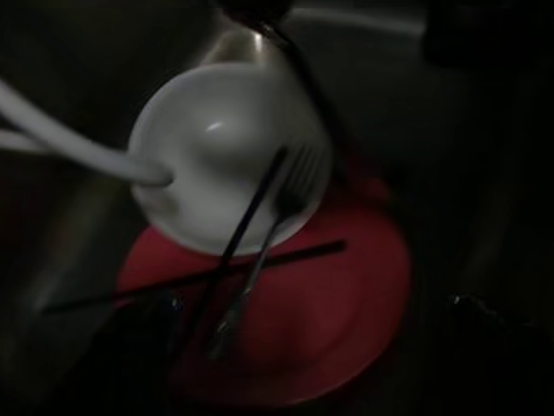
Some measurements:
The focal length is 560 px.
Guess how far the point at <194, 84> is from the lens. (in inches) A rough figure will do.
19 inches.
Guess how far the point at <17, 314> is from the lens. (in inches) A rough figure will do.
16 inches.
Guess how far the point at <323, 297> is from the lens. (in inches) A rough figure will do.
16 inches.
